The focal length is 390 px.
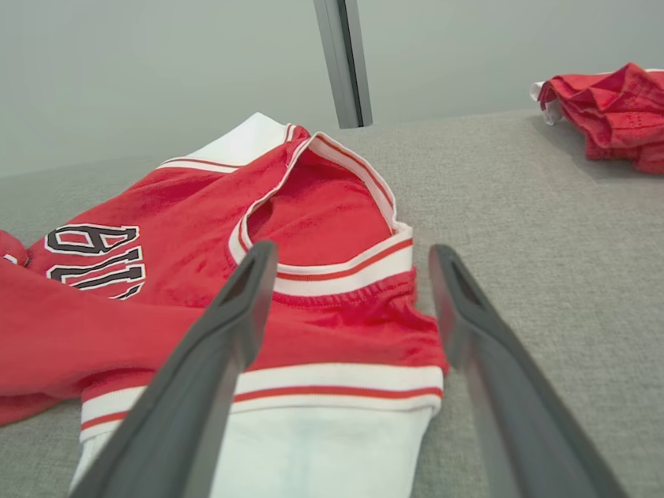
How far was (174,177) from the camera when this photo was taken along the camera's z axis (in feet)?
1.003

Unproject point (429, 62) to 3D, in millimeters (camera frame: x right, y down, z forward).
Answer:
(164, -314, 627)

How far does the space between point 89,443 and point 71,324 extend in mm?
65

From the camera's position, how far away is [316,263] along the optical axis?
221 millimetres

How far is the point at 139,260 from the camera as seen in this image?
10.13 inches

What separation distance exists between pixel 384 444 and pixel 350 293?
0.070 meters

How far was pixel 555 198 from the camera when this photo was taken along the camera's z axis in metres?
0.241

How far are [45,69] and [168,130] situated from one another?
0.253 m

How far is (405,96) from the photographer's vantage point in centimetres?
67.2

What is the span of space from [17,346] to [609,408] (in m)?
0.268

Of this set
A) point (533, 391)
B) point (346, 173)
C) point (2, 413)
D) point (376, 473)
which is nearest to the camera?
point (533, 391)

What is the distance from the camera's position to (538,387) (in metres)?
0.066

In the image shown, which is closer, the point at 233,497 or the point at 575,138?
the point at 233,497

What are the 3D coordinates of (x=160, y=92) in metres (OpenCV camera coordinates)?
(-0.326, -0.298, 0.741)

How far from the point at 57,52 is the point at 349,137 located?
0.675 metres

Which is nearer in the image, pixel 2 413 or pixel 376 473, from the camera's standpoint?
pixel 376 473

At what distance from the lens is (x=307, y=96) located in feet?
2.293

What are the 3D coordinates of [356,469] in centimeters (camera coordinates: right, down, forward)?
(0.9, 8.0, 14.2)

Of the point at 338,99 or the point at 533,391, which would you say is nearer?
the point at 533,391

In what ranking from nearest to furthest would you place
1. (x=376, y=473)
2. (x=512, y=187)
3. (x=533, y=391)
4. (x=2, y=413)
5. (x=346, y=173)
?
1. (x=533, y=391)
2. (x=376, y=473)
3. (x=2, y=413)
4. (x=512, y=187)
5. (x=346, y=173)

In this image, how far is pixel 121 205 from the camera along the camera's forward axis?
0.291 metres

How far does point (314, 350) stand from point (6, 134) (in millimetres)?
1047

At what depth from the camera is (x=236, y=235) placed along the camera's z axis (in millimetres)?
244
